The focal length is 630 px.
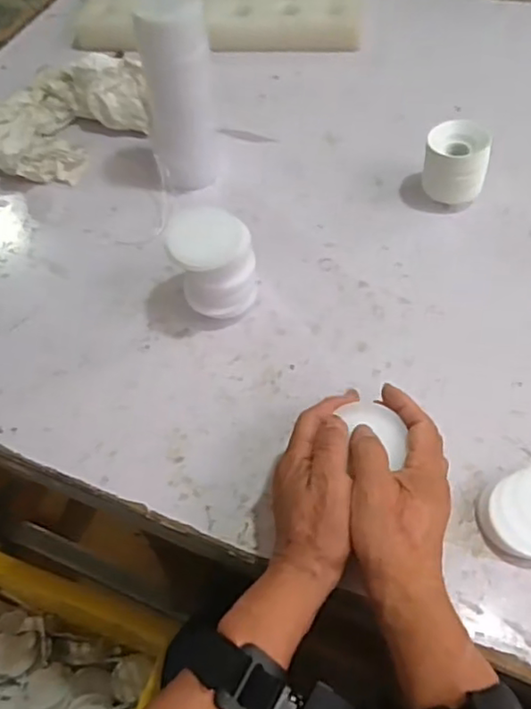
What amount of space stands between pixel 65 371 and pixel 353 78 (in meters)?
0.502

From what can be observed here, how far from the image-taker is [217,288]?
1.773ft

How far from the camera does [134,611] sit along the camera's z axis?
44.30 inches

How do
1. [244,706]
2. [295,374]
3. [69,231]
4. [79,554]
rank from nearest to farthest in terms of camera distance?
[244,706] → [295,374] → [69,231] → [79,554]

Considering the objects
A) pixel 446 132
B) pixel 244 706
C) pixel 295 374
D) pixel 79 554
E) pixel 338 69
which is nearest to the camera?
pixel 244 706

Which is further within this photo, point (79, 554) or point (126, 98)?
point (79, 554)

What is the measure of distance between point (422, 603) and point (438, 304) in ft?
0.961

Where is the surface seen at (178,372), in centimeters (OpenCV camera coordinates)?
(-7.7, 1.6, 55.0)

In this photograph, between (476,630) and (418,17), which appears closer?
(476,630)

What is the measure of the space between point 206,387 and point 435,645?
10.72 inches

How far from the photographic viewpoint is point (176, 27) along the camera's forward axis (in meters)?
0.526

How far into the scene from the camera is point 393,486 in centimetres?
39.1

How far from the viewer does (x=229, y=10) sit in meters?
0.807

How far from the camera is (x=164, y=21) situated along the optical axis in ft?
1.712

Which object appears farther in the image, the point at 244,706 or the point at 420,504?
the point at 420,504

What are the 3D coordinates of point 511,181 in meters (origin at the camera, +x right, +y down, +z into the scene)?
(0.258, -0.182, 0.657)

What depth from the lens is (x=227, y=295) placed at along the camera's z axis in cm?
54.4

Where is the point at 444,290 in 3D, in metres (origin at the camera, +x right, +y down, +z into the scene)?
(0.168, -0.060, 0.588)

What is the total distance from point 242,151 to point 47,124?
0.774 ft

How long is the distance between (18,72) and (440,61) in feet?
1.847

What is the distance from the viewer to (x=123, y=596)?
3.771 feet

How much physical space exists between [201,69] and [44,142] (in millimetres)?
249

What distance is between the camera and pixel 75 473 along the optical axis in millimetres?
503
